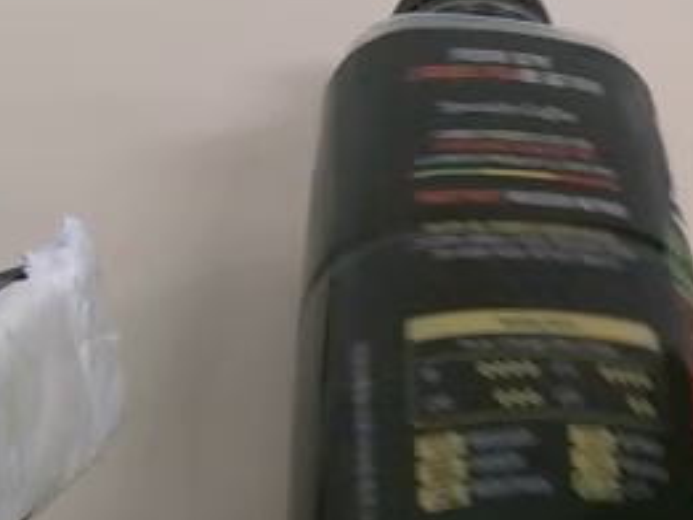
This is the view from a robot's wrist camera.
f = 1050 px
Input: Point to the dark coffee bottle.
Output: x=513, y=327
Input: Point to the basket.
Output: I can't see the basket here.
